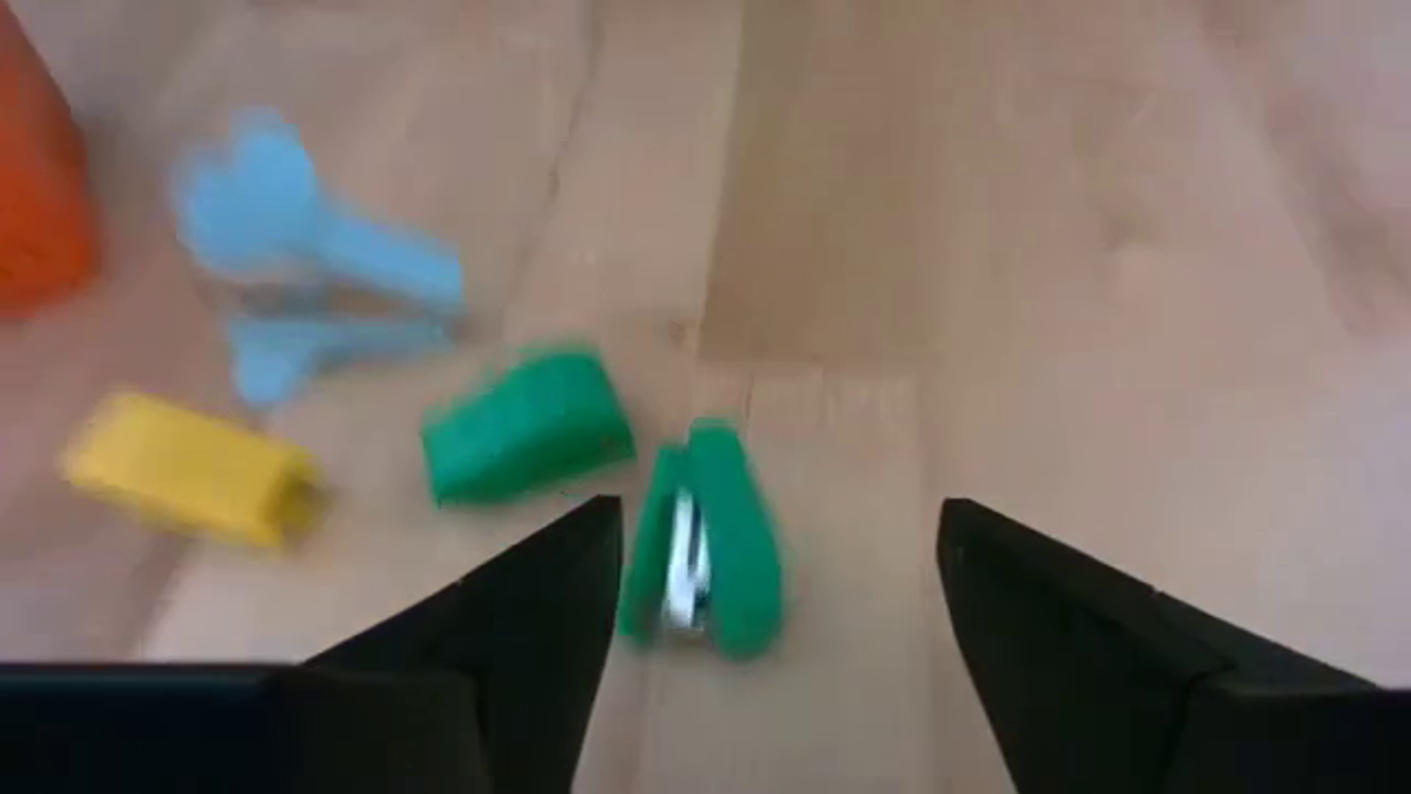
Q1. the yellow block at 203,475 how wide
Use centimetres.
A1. about 2.0cm

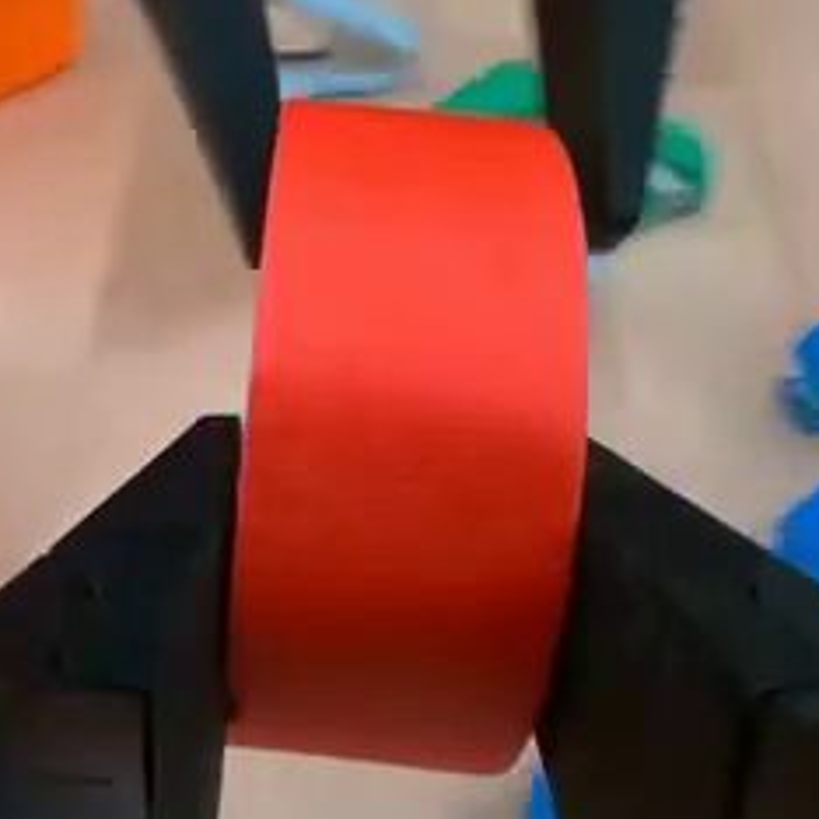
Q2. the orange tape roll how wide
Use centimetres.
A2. about 2.5cm

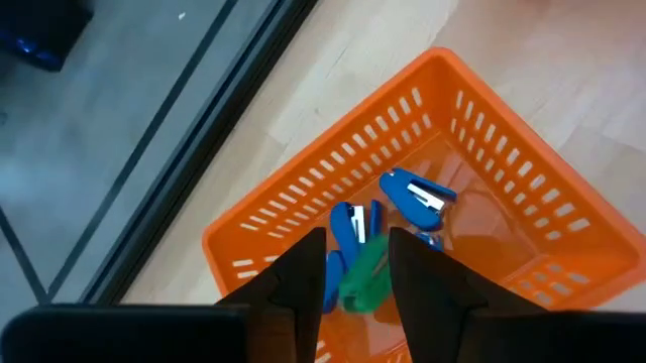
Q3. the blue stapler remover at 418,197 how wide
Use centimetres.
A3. about 2.3cm

